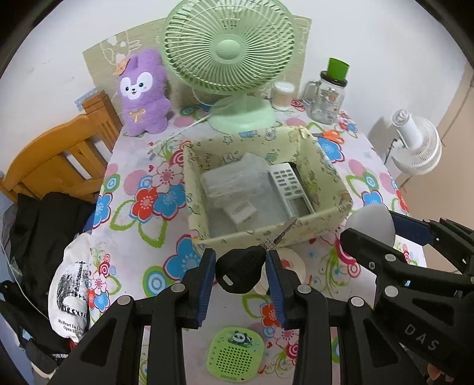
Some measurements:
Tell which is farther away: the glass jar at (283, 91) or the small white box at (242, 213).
glass jar
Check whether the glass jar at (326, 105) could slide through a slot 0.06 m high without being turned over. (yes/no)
no
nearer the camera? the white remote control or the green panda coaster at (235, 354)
green panda coaster
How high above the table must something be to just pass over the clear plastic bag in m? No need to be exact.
0.09
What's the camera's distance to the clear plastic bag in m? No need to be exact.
0.24
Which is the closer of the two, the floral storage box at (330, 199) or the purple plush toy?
floral storage box
